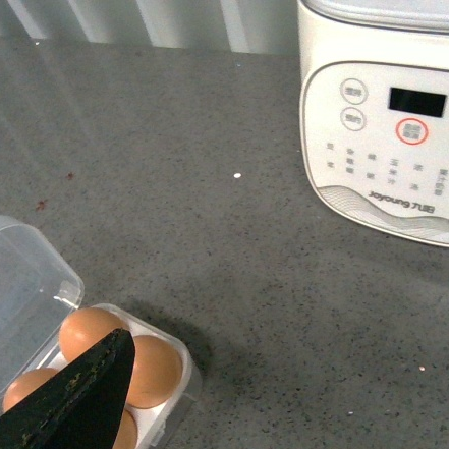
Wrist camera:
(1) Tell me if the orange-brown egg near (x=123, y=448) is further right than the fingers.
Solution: No
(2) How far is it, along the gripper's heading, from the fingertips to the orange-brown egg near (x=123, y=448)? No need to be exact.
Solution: That'd be 0.06 metres.
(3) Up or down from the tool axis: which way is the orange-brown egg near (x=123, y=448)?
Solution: Go down.
